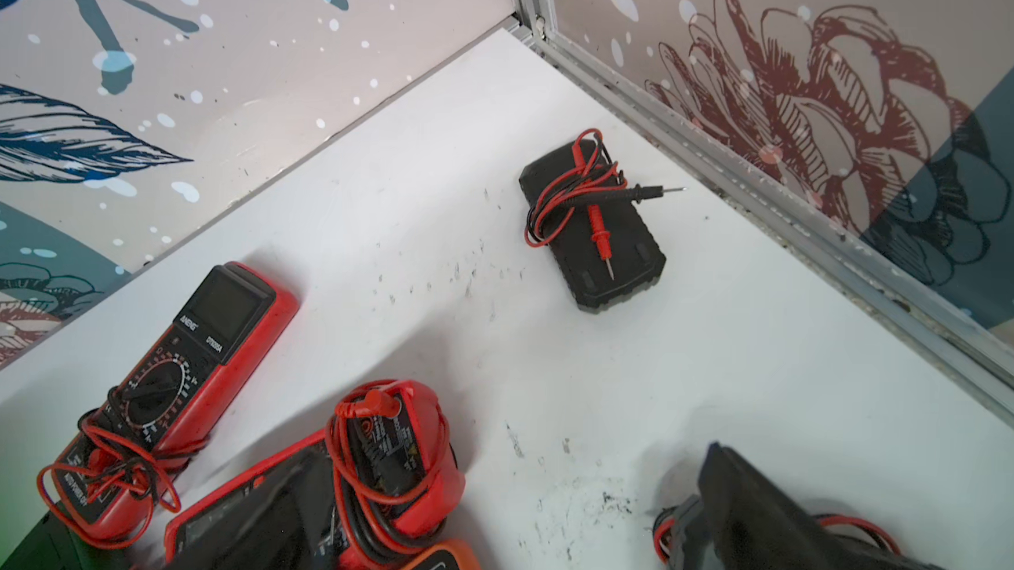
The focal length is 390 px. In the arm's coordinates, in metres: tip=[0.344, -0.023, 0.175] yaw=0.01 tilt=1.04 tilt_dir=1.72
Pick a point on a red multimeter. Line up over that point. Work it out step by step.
Red multimeter: at (163, 410)
Where the gripper would land: (580, 491)
Offset right in the picture ~ -0.303 m
Offset up in the picture ~ 0.048 m
Picture right, in the arm's axes = (cos(yaw), sin(yaw)) = (cos(0.01), sin(0.01)) = (1.000, 0.010)
Picture up, in the arm's axes = (-sin(yaw), cos(yaw)) = (-0.010, 1.000)
Move = offset right * picture right + offset up * picture up = -0.303 * (1.000, 0.010) + 0.048 * (-0.010, 1.000) = (-0.303, 0.045) m
Target = tip + move = (0.344, -0.023) + (-0.303, 0.045) = (0.041, 0.022) m
Distance to move = sqrt((-0.303)**2 + 0.045**2) = 0.306 m
Lined up before the move (within 0.02 m)? 0.306 >= 0.02, so no
